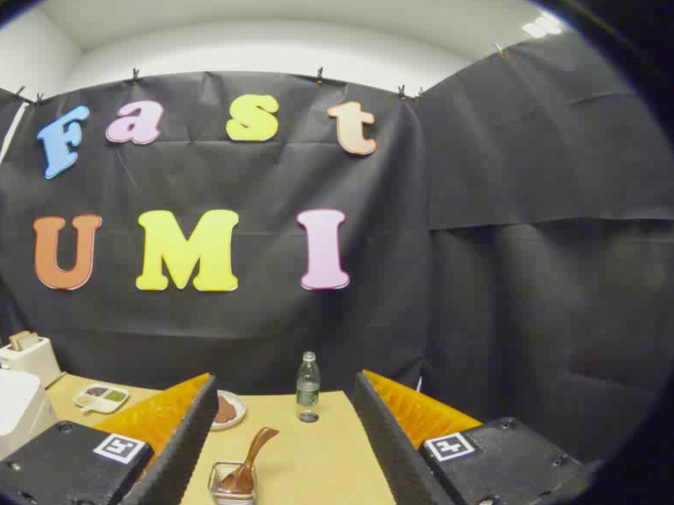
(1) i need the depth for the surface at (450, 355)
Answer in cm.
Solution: It's 88.7 centimeters away.
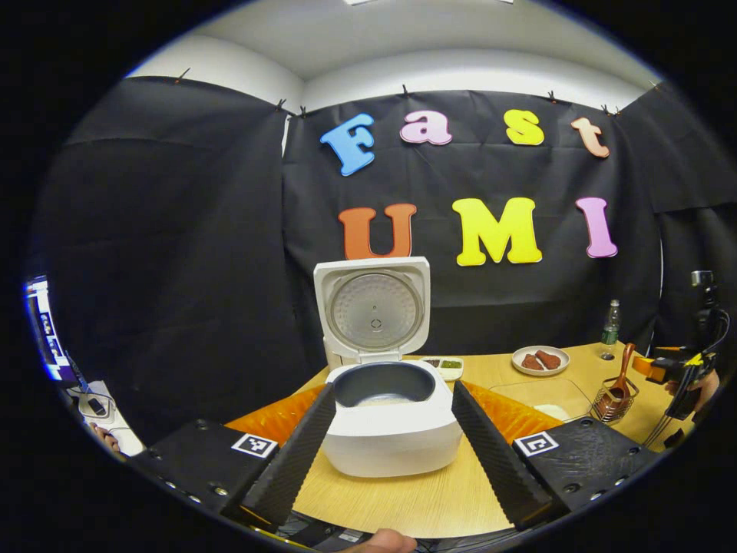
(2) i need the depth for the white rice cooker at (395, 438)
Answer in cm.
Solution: It's 23.5 centimeters away.
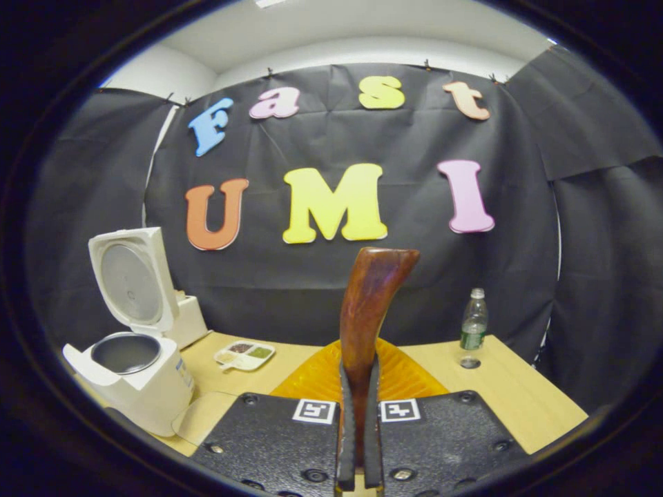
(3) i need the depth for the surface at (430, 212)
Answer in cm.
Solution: It's 66.0 centimeters away.
